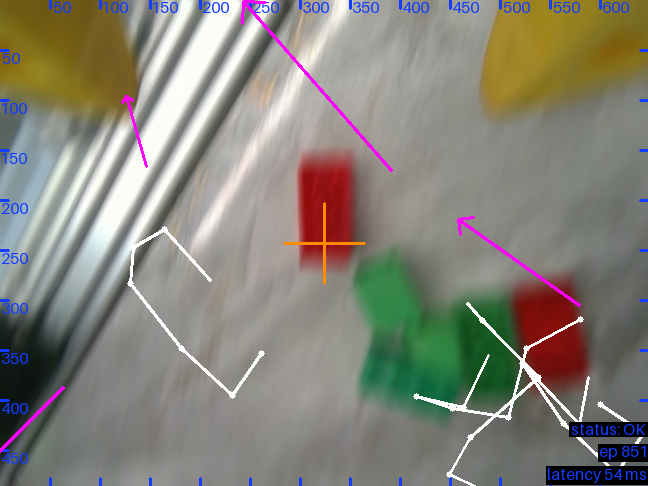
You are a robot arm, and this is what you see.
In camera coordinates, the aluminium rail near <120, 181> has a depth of 0.298 meters.
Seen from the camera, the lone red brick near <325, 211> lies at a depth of 0.251 meters.
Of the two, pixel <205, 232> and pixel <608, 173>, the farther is pixel <205, 232>.
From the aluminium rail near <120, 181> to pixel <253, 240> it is 0.113 meters.
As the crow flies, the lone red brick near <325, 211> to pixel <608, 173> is 0.169 meters.
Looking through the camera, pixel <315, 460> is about 0.306 meters away.
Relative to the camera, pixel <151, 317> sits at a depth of 0.313 meters.
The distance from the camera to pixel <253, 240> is 0.284 meters.
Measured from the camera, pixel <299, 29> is 0.253 meters away.
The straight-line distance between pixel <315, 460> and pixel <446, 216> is 0.210 meters.
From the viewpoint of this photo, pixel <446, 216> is 0.255 meters away.
